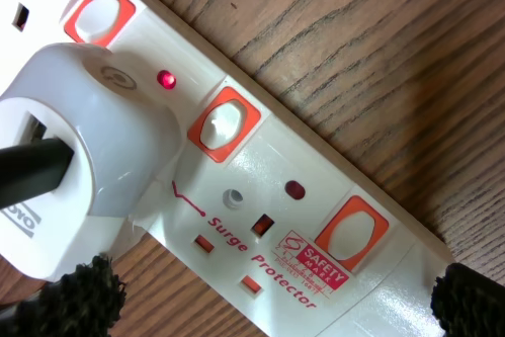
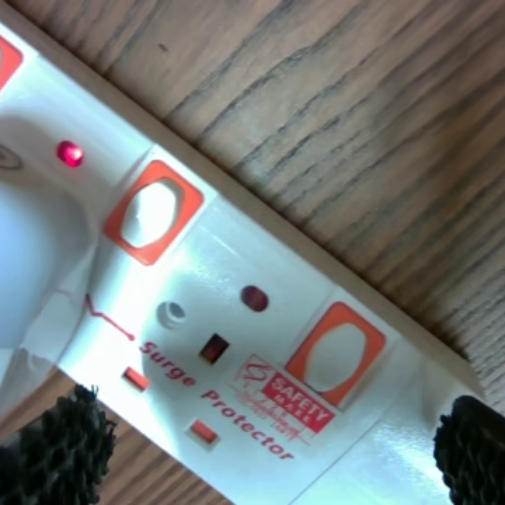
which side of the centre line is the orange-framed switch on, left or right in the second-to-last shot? Right.
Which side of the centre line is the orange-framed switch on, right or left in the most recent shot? Left.
